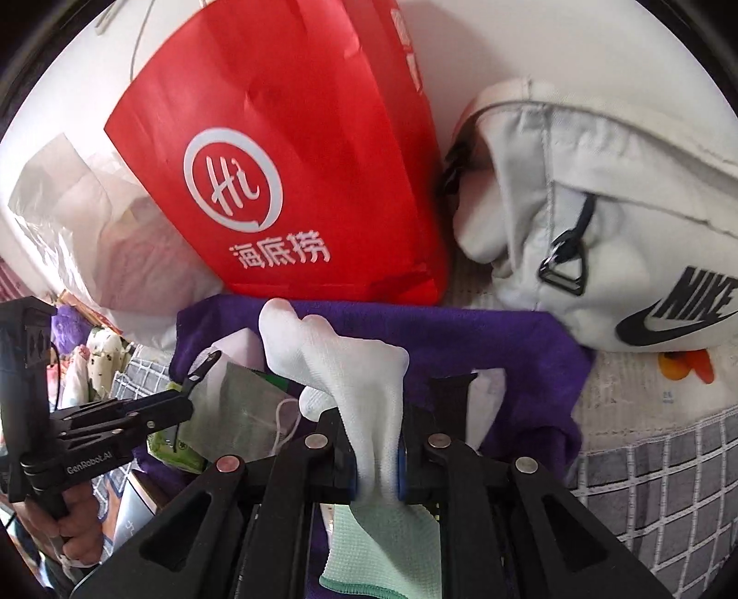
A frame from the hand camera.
Q1. Which one is closer up, the purple towel at <508, 341> or the spot at pixel <585, 154>?
A1. That would be the spot at pixel <585, 154>.

Q2. Say the depth of the white glove at <351, 364>. A rough figure will do.
A2. Close to 11 centimetres.

Q3. Which is further into the scene, the spot at pixel <172, 330> or the spot at pixel <552, 222>?
A3. The spot at pixel <172, 330> sits farther back.

Q4. Estimate the camera's range to the spot at pixel <178, 381>. A rough figure will do.
A4. I'd say 23 centimetres.

Q5. The white glove at <351, 364> and the spot at pixel <546, 460>: distance? A rough figure will do.
A5. About 12 centimetres, straight-line.

Q6. What's the depth to the spot at pixel <546, 460>? A rough figure will do.
A6. Roughly 12 centimetres from the viewpoint.

Q7. Which is the closer of the two, the spot at pixel <338, 273> or the spot at pixel <217, 142>?
A7. The spot at pixel <217, 142> is closer to the camera.

Q8. What is the true 3D distance from the purple towel at <508, 341> to the spot at pixel <585, 154>? A rough figure will do.
A8. It's about 13 centimetres.

